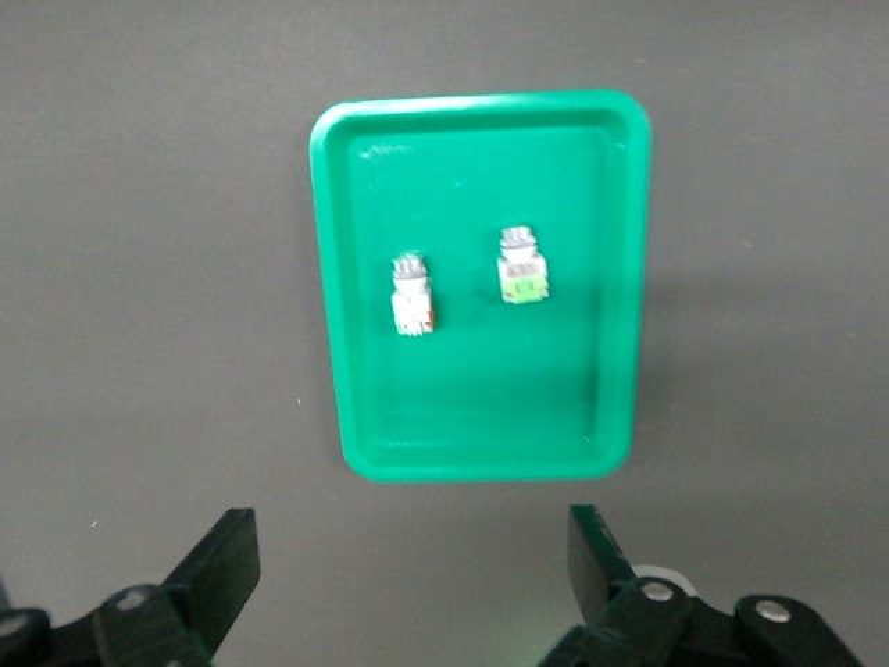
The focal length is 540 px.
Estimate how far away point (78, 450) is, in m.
0.54
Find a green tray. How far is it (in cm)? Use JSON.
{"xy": [472, 403], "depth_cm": 51.0}
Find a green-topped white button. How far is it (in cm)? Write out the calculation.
Position in the image: (521, 266)
Opposite edges: (516, 227), (527, 301)
Apparent size = sqrt((527 - 516)**2 + (301 - 227)**2) = 75 px
True size ~ 6.1 cm
Depth = focal length * true size / apparent size = 540 * 6.1 / 75 = 43.9 cm
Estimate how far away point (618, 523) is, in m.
0.54
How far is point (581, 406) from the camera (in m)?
0.51
